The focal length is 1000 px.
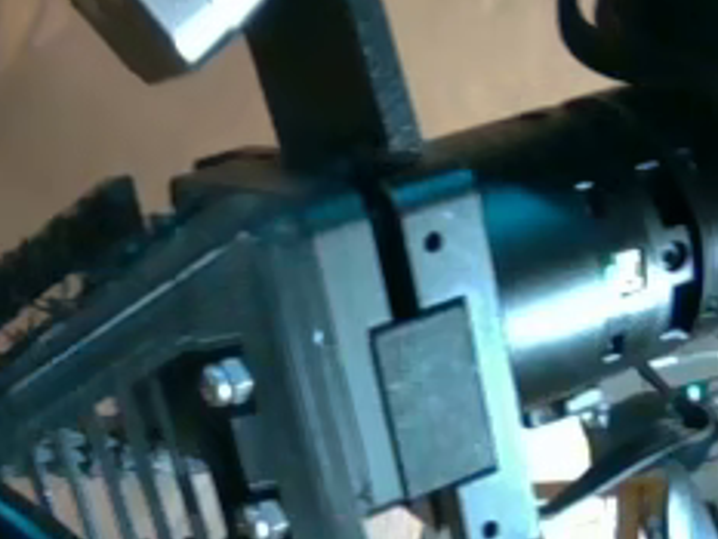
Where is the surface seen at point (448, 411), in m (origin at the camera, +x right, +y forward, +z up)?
(0.012, 0.143, -0.020)

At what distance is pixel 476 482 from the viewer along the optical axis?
147 millimetres

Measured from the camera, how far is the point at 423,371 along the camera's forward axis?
140 millimetres

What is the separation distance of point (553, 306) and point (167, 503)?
73mm

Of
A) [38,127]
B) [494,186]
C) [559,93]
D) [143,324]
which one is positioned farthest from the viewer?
[559,93]

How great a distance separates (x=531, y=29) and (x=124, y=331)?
0.743m

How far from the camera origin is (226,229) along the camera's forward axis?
13.0 cm

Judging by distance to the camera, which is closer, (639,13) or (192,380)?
(192,380)

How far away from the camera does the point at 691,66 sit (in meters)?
0.175

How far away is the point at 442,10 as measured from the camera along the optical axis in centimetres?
83.0

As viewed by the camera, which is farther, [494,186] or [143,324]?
[494,186]

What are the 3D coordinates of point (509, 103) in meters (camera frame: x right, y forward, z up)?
(0.123, 0.856, 0.137)

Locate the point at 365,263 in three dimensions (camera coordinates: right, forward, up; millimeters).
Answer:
(1, 136, 1)

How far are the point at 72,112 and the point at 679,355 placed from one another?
0.407m

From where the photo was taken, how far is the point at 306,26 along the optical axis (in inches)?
6.54

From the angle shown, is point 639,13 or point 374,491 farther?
point 639,13

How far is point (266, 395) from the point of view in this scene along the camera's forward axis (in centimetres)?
13.2

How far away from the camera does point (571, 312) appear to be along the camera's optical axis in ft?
0.575

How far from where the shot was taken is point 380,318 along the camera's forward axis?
0.138m

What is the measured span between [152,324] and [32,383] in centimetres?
1.8

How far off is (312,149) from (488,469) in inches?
2.61

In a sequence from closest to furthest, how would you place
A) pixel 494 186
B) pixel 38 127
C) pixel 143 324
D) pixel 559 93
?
1. pixel 143 324
2. pixel 494 186
3. pixel 38 127
4. pixel 559 93

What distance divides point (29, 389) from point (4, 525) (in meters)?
0.060
